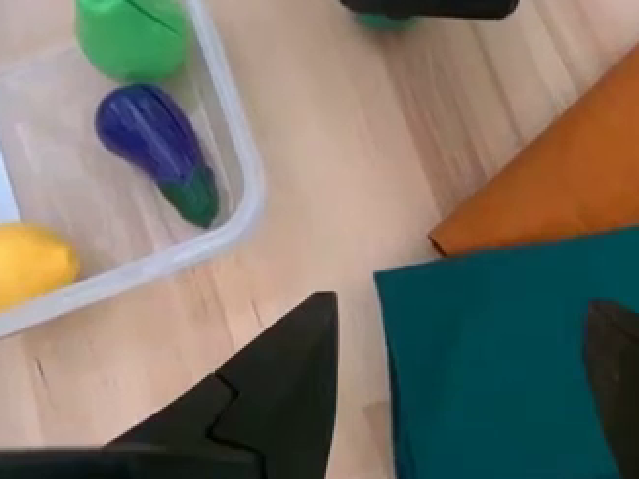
<question>If this shot were printed on clear film and looked at from the back, would the yellow lemon appear on the left or right of the purple eggplant? Format: JSON</question>
<answer>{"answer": "right"}</answer>
<question>Reading the picture as a north-up map, is the yellow lemon further south than the purple eggplant? Format: JSON</question>
<answer>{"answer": "yes"}</answer>
<question>Scanning the picture left to right like English text, which would you reach first, the yellow lemon or the purple eggplant? Format: JSON</question>
<answer>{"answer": "the yellow lemon"}</answer>
